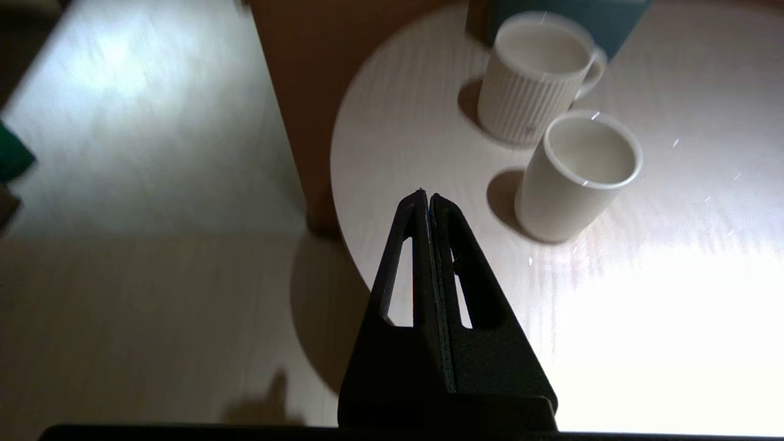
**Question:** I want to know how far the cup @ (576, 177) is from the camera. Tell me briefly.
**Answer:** 0.295m, roughly.

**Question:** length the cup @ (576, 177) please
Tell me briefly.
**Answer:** 0.116m, roughly.

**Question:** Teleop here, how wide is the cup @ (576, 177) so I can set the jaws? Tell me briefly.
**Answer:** Around 0.074m, I'd say.

